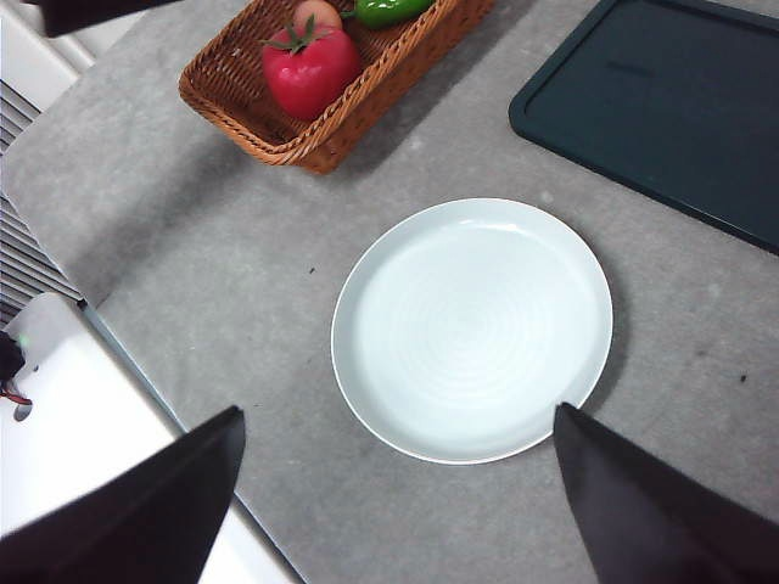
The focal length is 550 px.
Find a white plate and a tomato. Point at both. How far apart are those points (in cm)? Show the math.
White plate: pixel (471, 321), depth ≈ 37.0 cm
Tomato: pixel (309, 66), depth ≈ 43.7 cm
Offset in the image plane ≈ 23.3 cm
Depth offset = 43.7 − 37.0 = 6.7 cm
Total distance = √(offset in the image plane² + depth offset²) = √(23.3² + 6.7²) = 24.2 cm
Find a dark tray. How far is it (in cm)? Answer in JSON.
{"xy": [655, 96], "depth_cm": 39.7}
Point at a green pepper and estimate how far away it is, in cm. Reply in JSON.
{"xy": [382, 18], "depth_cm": 49.9}
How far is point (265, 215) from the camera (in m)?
0.48
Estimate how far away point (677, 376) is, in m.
0.32
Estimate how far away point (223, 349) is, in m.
0.44
